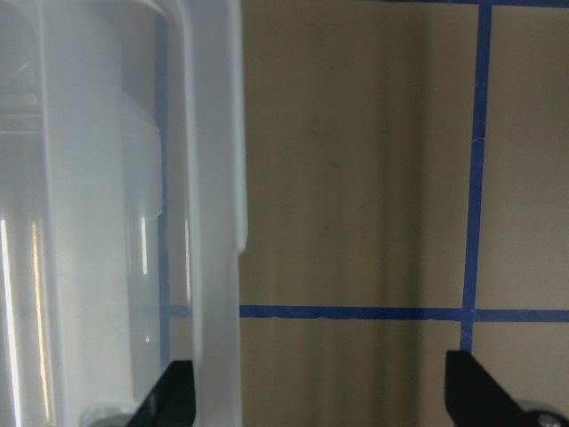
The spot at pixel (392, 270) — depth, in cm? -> ~32.2 centimetres
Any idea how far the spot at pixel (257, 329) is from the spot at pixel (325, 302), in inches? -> ~2.3 inches
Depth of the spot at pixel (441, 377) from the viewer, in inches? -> ~13.0 inches
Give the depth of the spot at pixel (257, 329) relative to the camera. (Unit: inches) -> ~12.8 inches
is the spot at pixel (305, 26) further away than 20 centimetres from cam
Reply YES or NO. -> YES
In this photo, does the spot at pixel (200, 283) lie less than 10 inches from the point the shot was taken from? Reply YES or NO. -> YES
